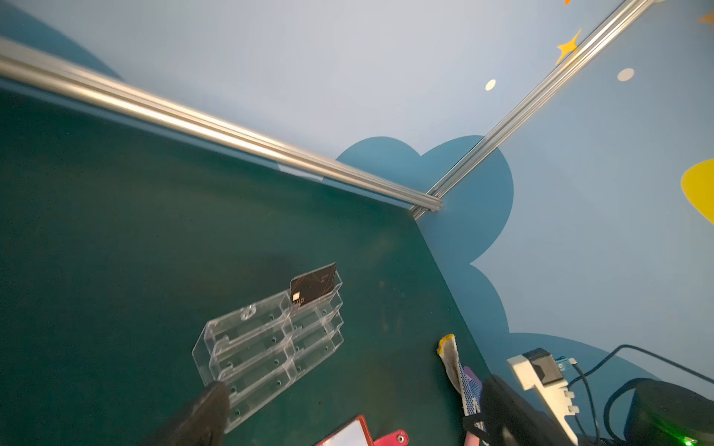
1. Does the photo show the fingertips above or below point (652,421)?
The fingertips appear above point (652,421) in the photo.
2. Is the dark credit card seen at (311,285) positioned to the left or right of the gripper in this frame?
Left, that's it.
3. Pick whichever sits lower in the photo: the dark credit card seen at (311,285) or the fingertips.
In the photo, the fingertips appear lower than the dark credit card seen at (311,285).
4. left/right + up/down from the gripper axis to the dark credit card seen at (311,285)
It's 62 mm to the left and 142 mm down in the gripper's frame.
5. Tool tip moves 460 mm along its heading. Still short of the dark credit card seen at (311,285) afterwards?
no
